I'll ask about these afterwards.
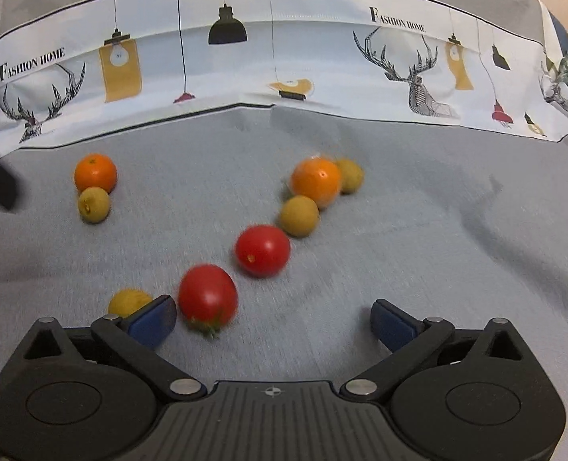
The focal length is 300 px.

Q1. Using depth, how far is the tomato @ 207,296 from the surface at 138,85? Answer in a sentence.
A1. From the tomato @ 207,296 to the surface at 138,85 it is 37.8 centimetres.

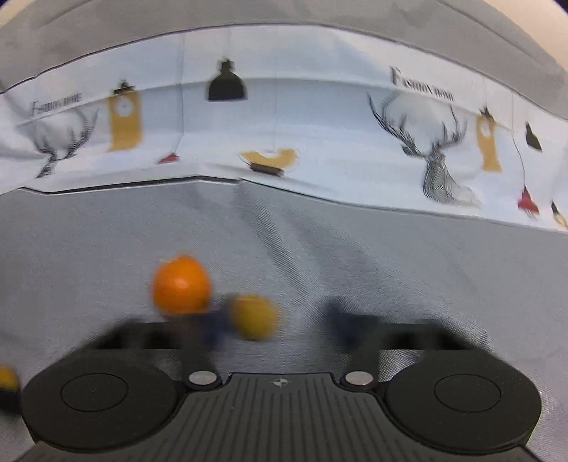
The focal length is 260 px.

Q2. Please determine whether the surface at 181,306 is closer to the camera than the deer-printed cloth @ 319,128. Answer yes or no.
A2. yes

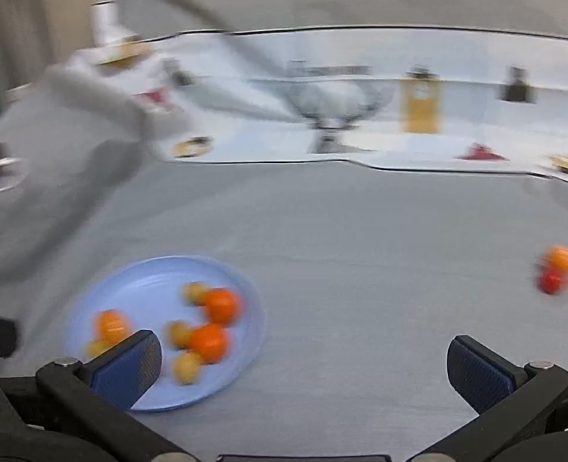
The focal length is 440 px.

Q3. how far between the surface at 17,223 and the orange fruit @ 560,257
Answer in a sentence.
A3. The estimated distance from the orange fruit @ 560,257 to the surface at 17,223 is 60.8 centimetres.

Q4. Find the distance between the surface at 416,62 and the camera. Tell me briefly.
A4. The depth of the surface at 416,62 is 65.5 centimetres.

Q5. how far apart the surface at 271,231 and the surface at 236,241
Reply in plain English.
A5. Straight-line distance, the surface at 271,231 to the surface at 236,241: 4.4 centimetres.

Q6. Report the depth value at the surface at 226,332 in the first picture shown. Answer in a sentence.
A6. The range from the camera to the surface at 226,332 in the first picture shown is 13.3 centimetres.

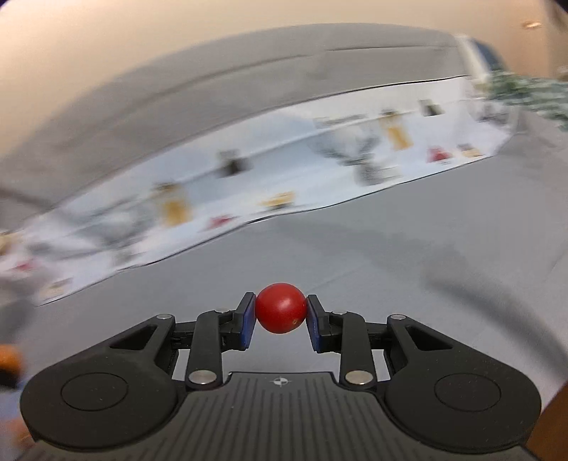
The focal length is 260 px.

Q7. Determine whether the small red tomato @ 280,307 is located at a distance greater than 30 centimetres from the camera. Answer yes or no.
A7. no

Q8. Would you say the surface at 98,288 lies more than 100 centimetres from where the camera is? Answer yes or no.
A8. no

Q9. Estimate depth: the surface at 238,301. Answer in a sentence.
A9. The surface at 238,301 appears at a camera distance of 36.9 centimetres.

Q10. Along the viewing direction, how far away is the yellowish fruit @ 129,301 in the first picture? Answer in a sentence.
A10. The yellowish fruit @ 129,301 in the first picture appears at a camera distance of 12.0 centimetres.

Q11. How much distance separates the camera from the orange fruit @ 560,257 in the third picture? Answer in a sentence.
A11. The camera is separated from the orange fruit @ 560,257 in the third picture by 42.2 centimetres.

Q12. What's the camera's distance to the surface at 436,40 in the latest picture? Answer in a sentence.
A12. The surface at 436,40 in the latest picture has a depth from the camera of 59.8 centimetres.

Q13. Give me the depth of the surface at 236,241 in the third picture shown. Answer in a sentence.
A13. Along the camera's viewing axis, the surface at 236,241 in the third picture shown is 53.3 centimetres out.

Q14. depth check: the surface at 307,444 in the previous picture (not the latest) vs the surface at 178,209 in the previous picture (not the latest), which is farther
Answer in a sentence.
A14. Of the surface at 307,444 in the previous picture (not the latest) and the surface at 178,209 in the previous picture (not the latest), the more remote from the camera is the surface at 178,209 in the previous picture (not the latest).

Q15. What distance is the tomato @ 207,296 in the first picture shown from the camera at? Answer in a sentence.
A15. The depth of the tomato @ 207,296 in the first picture shown is 12.6 centimetres.

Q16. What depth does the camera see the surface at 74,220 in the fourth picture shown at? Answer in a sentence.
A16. The z-distance from the camera to the surface at 74,220 in the fourth picture shown is 51.4 centimetres.

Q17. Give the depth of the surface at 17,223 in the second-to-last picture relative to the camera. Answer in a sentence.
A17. From the lens, the surface at 17,223 in the second-to-last picture is about 43.1 centimetres away.

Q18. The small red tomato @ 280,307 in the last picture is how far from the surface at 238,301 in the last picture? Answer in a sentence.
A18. The direct distance between the surface at 238,301 in the last picture and the small red tomato @ 280,307 in the last picture works out to 25.5 centimetres.

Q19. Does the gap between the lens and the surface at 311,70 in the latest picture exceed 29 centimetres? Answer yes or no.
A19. yes

